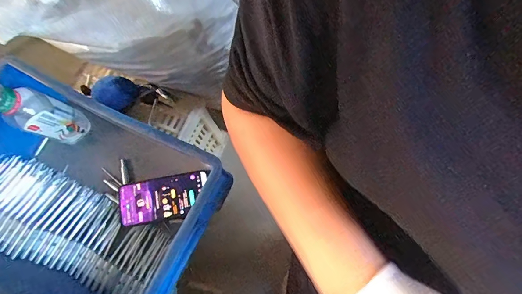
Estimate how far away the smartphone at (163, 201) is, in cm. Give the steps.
Edge pixels: (118, 195), (207, 180)
True size across the line of sight ≈ 16.1 cm
Apparent size = sqrt((207 - 118)^2 + (195 - 180)^2) = 90 px
Focal length ≈ 300 px
Depth = focal length * true size / apparent size = 300 * 16.1 / 90 = 53.7 cm
